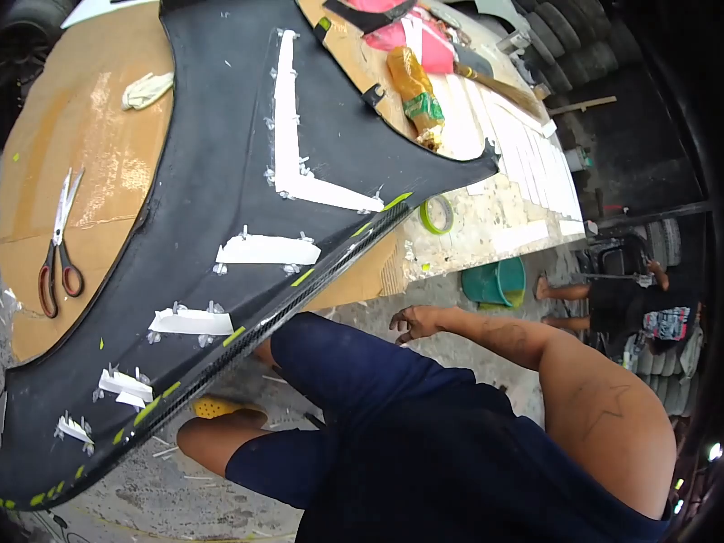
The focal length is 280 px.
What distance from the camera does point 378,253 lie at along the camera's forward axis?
0.50 metres

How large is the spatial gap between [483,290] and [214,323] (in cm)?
125.7

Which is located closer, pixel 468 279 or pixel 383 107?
pixel 383 107

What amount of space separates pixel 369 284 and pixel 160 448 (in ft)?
3.26

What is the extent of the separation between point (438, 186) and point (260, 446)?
1.848ft

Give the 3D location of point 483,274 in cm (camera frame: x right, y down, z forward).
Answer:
(59.1, 1.4, 126.6)

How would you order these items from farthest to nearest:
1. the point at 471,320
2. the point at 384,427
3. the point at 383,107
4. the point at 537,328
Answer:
1. the point at 383,107
2. the point at 471,320
3. the point at 384,427
4. the point at 537,328

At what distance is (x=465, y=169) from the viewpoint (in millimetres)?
492

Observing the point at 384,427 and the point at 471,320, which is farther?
the point at 471,320

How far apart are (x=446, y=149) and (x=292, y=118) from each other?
40.4 cm

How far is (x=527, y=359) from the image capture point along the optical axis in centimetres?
35.4

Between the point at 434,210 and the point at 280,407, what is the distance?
0.83m

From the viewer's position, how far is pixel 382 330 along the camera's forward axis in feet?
3.69

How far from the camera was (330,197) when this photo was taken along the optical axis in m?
0.42

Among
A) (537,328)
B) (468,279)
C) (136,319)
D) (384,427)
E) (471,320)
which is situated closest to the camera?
(136,319)

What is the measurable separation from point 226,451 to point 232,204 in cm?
42.3

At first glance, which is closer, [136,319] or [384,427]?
[136,319]

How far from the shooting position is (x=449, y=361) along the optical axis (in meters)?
1.30

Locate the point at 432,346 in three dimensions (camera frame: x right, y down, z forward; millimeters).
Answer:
(336, 358, 1263)

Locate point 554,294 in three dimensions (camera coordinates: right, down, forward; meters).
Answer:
(1.488, 0.176, 1.758)

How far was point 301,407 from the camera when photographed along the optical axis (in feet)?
3.08

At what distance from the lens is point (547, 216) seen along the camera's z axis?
2.852ft

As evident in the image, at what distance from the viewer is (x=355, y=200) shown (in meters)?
0.43
